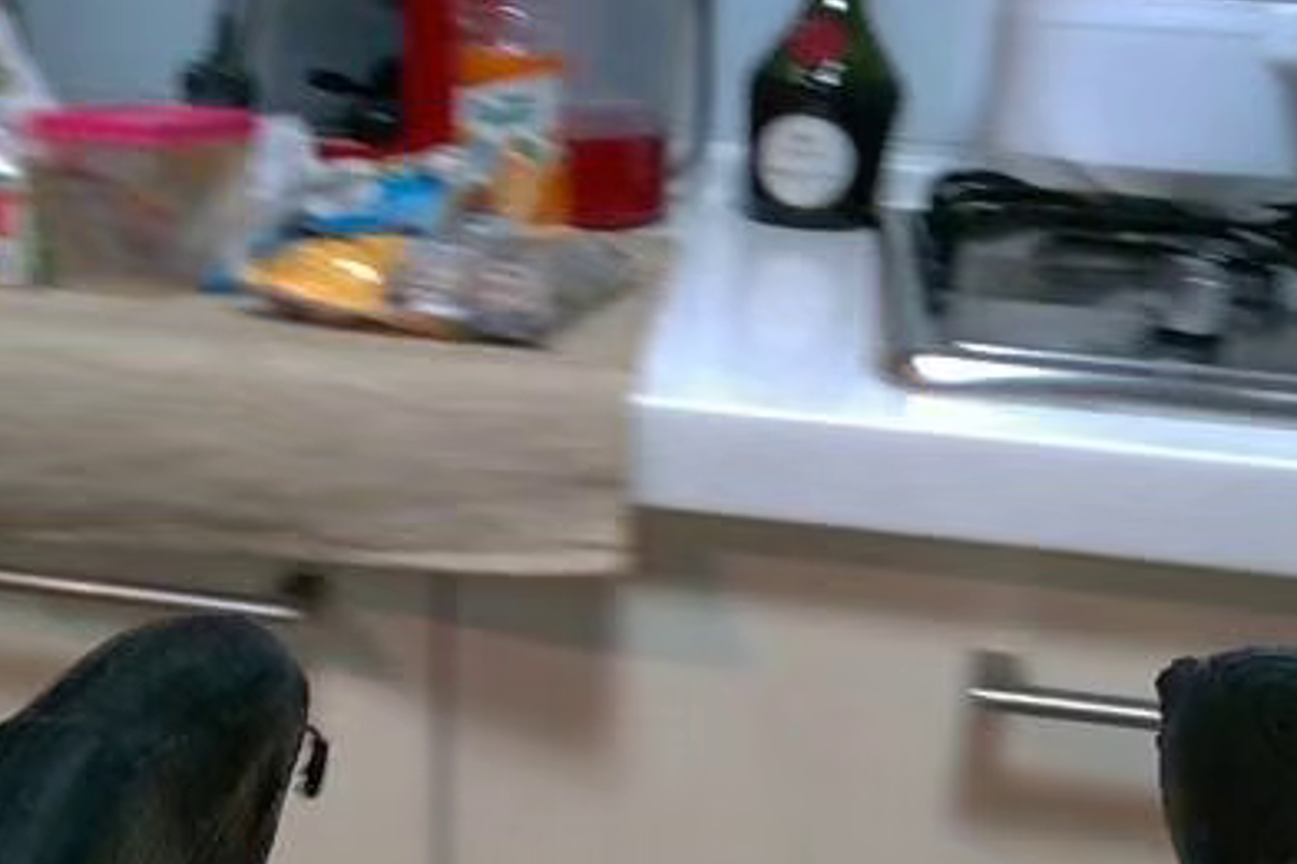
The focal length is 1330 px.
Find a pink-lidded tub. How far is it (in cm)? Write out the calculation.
Pixel: (140, 187)
Endpoints: (34, 196), (243, 196)
Size in the image = 243 − 34 = 209 px
Actual size ≈ 7.8 cm
Distance = focal length × actual size / size in the image = 1330 × 7.8 / 209 = 49.6 cm
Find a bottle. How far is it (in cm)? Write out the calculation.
Pixel: (507, 81)
Endpoints: (459, 33), (561, 30)
Size in the image = √((561 − 459)² + (33 − 30)²) = 102 px
Actual size ≈ 4.6 cm
Distance = focal length × actual size / size in the image = 1330 × 4.6 / 102 = 60.0 cm
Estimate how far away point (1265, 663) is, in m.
0.089
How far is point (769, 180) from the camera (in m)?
0.815
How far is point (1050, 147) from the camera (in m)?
0.687
